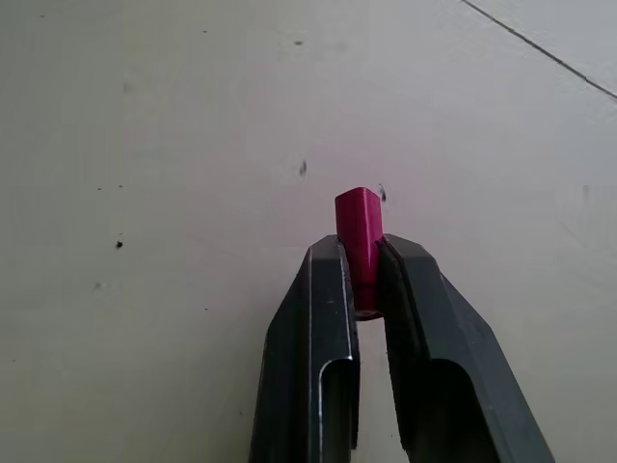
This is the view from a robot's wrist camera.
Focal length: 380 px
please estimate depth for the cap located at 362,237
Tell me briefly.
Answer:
The cap located at 362,237 sits 9.2 centimeters from the camera.
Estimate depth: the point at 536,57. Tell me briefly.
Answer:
Measured from the camera, the point at 536,57 is 19.3 centimeters away.
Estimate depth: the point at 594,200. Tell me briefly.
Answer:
In this image, the depth of the point at 594,200 is roughly 14.6 centimeters.
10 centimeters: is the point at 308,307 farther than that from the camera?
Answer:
no
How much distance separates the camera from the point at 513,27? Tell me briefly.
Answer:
The estimated depth of the point at 513,27 from the camera is 20.2 centimeters.
